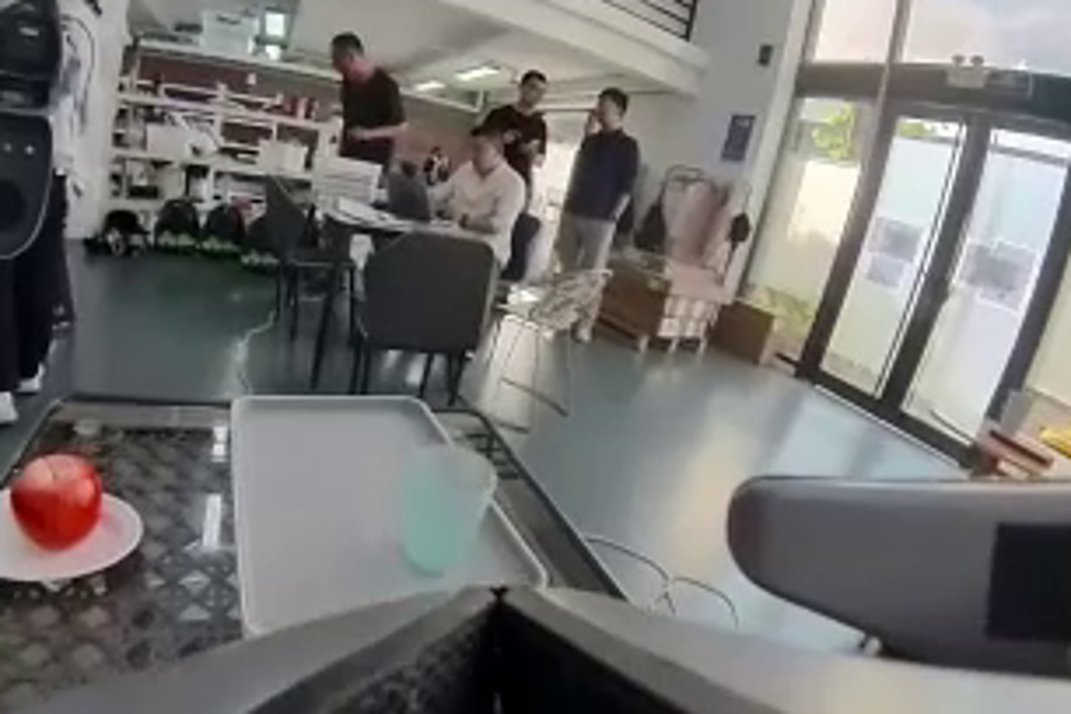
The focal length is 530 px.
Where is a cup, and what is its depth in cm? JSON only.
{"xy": [446, 484], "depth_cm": 45.2}
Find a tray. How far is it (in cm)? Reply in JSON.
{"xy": [320, 467], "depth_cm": 57.5}
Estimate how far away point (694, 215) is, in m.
4.639
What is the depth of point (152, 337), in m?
2.296
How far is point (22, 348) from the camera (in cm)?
149.7
